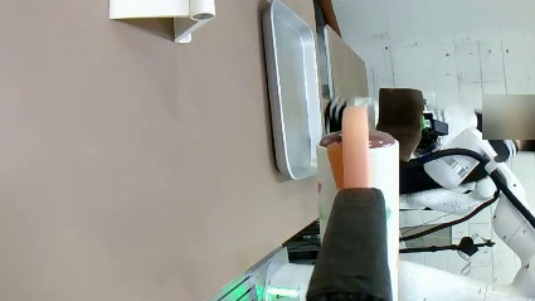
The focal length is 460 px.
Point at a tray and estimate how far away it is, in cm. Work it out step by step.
Position in the image: (288, 37)
Endpoints: (286, 5), (301, 177)
Size in the image = sqrt((301 - 286)^2 + (177 - 5)^2) = 173 px
True size ≈ 36.8 cm
Depth = focal length * true size / size in the image = 460 * 36.8 / 173 = 97.8 cm
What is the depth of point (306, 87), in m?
1.088
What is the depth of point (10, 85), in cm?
29.0
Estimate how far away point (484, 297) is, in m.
0.976
